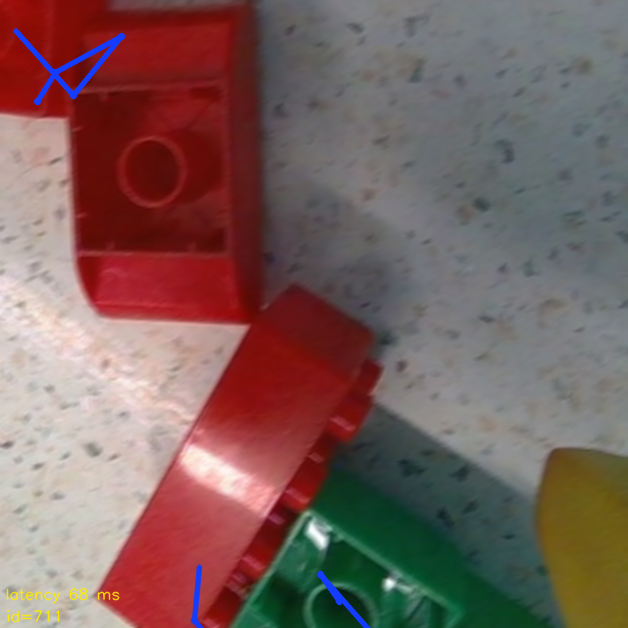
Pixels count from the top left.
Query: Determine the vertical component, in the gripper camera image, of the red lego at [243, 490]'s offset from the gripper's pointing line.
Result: Down: 1.0 inches.
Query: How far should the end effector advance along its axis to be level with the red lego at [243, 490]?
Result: 0.9 inches.
